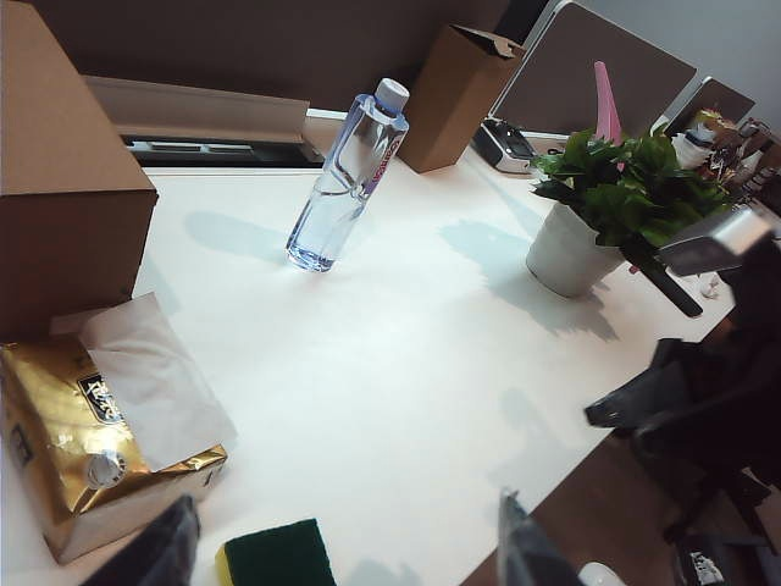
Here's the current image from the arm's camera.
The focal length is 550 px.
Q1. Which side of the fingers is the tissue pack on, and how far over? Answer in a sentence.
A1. That's 17.0 cm to the left.

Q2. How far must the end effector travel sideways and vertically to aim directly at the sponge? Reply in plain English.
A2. Needs 7.4 cm to the left and 25.9 cm down to point at the sponge.

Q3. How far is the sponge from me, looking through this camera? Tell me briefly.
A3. Somewhere near 37.8 cm.

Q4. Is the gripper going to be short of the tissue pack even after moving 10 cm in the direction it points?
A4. Yep.

